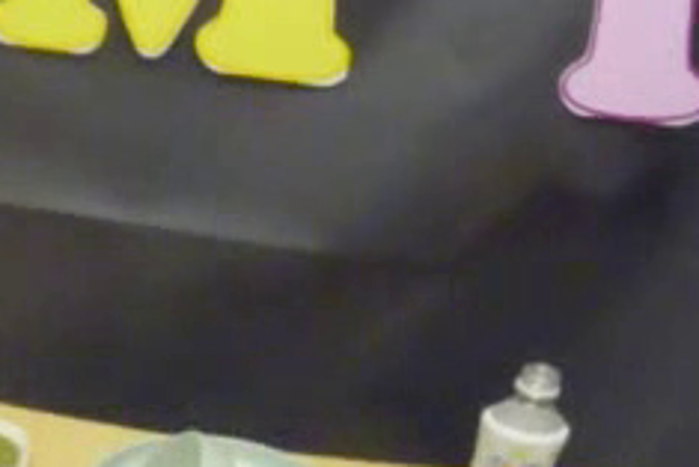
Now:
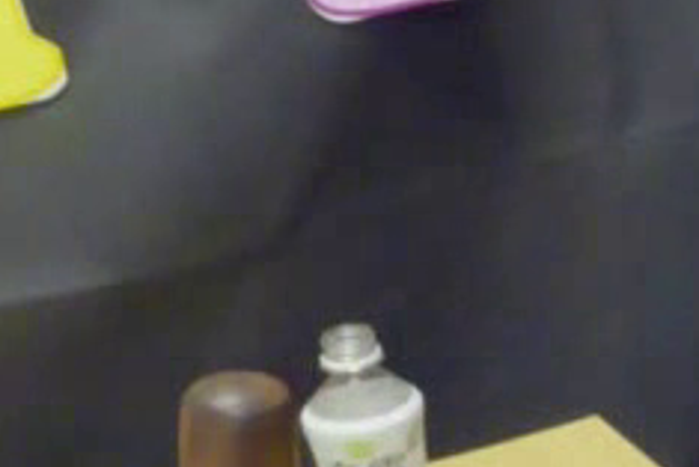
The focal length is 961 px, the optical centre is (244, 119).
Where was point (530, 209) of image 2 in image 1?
[644, 300]
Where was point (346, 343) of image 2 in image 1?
[538, 376]
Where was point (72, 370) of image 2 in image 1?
[241, 309]
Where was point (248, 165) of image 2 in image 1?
[455, 195]
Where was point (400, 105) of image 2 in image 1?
[587, 189]
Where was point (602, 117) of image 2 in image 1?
out of view
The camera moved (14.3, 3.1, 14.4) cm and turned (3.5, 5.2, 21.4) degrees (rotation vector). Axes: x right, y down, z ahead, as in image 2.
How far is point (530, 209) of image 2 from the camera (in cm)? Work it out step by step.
Match in image 1: (644, 300)
Lens distortion: too large to triangulate
Estimated depth ≈ 77.9 cm
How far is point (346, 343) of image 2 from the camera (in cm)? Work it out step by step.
Match in image 1: (538, 376)
Lens distortion: too large to triangulate
Estimated depth ≈ 44.4 cm
